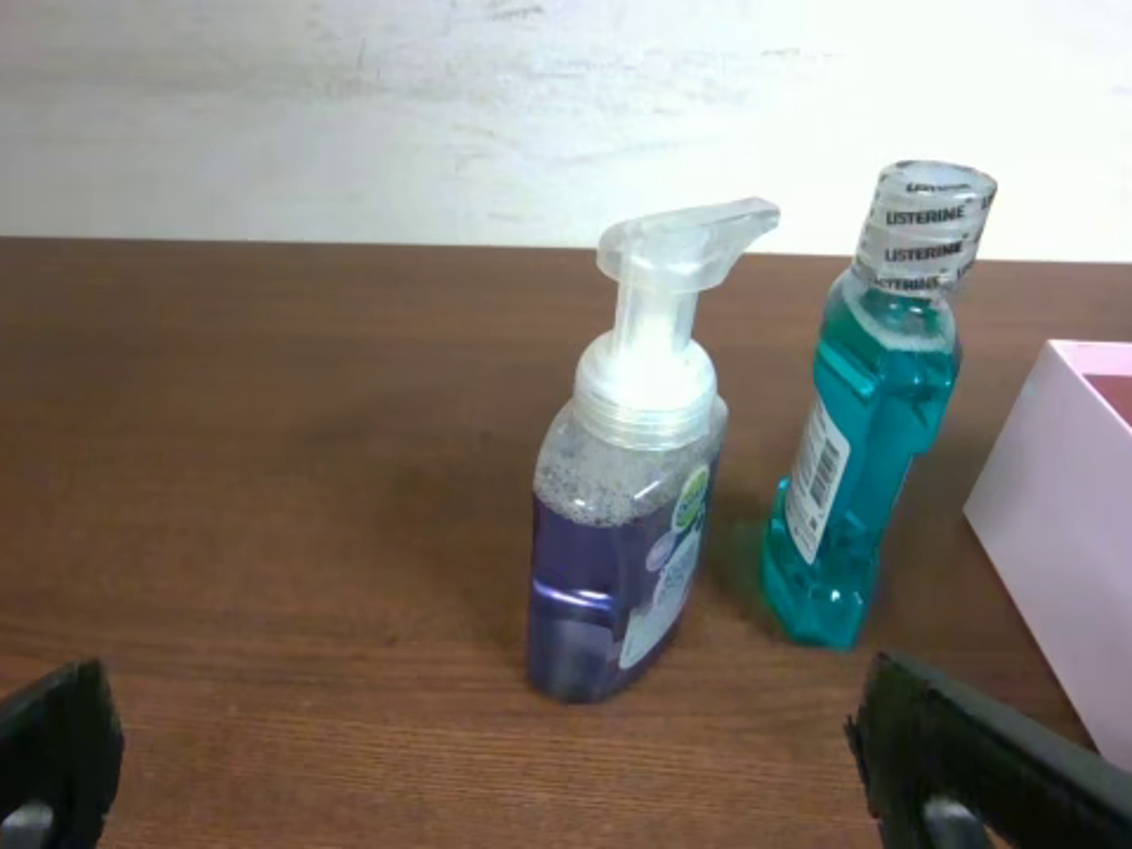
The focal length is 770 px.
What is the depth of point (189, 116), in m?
0.59
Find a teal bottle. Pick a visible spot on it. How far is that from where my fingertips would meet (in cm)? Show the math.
Where the fingertips would meet: at (489, 697), depth ≈ 9.5 cm
Teal bottle: at (887, 340), depth ≈ 23.3 cm
Ahead = object depth − fingertip depth = 23.3 − 9.5 = 13.8 cm
Right of the fingertips ≈ 12.0 cm
Down from the fingertips ≈ -6.0 cm
Distance = √(ahead² + right² + down²) = √(13.8² + 12.0² + (-6.0)²) = 19.2 cm
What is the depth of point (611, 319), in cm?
51.3
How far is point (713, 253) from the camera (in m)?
0.20
